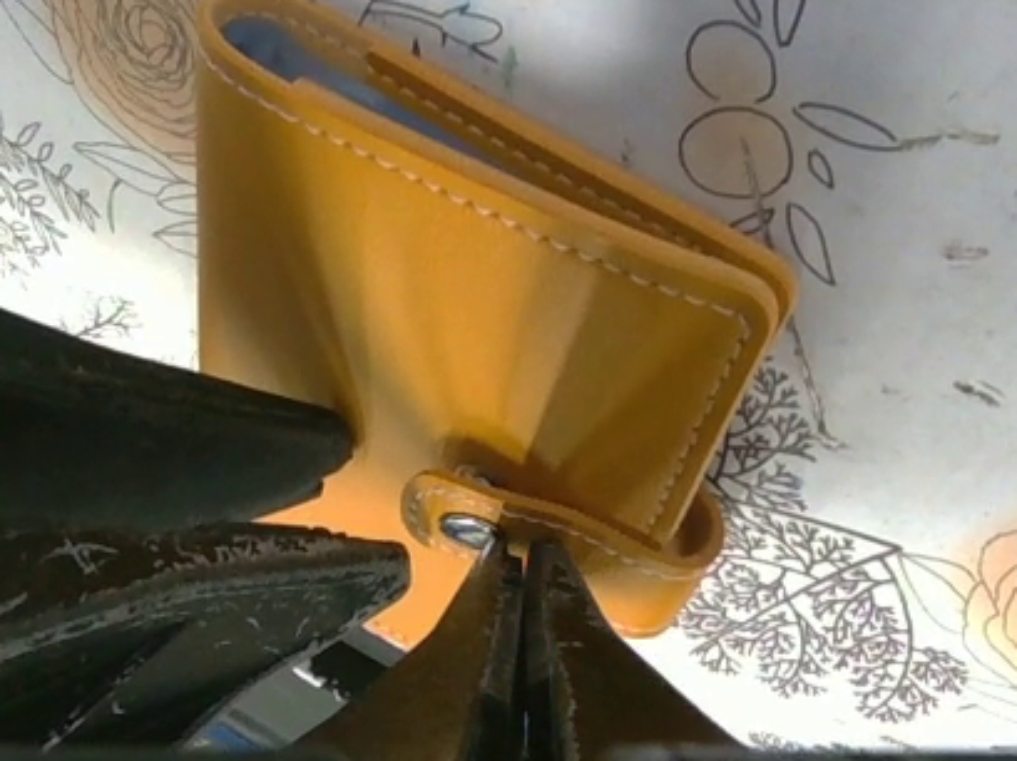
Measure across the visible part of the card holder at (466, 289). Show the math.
Actual span ≈ 7.8 cm
Edges: (200, 234), (721, 520)
Span in pixels = √((721 - 200)² + (520 - 234)²) = 594 px
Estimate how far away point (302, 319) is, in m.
0.140
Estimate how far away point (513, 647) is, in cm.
10.7
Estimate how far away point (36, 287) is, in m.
0.196
